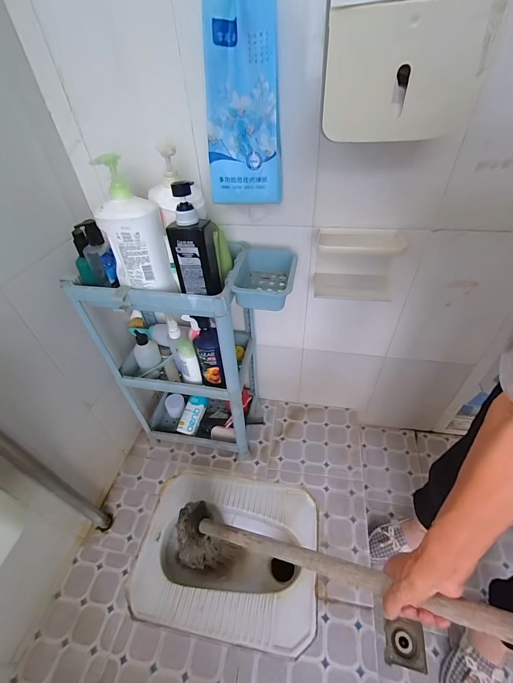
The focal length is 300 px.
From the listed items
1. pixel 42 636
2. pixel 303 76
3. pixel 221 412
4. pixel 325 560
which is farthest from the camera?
pixel 221 412

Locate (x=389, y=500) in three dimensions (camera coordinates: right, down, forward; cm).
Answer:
(44.2, 53.0, 101.0)

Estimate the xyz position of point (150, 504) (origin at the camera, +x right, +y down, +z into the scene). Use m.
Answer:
(-0.334, 0.513, 0.953)

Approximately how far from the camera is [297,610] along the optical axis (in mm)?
745

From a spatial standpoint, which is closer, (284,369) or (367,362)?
(367,362)

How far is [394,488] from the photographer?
1.033 metres

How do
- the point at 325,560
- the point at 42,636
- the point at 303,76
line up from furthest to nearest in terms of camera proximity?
the point at 42,636 → the point at 303,76 → the point at 325,560

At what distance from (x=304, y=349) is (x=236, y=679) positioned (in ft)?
2.649

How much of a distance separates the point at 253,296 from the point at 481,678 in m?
0.992

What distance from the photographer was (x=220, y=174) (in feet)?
1.894

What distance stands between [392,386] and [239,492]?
61.1 centimetres

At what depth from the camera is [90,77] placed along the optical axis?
1.989ft

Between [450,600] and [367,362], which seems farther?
[367,362]

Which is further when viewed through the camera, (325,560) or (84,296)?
(84,296)

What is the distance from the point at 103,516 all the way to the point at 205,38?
44.98 inches

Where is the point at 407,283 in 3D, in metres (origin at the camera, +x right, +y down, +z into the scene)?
(0.374, -0.143, 0.752)

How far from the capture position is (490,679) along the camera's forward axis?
679mm

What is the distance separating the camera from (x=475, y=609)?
37.5 cm

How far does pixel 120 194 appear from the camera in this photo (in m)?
0.541

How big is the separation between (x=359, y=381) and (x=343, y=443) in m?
0.221

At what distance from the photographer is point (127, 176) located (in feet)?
2.380

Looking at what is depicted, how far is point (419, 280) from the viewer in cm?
74.0

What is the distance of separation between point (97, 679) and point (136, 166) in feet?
3.871
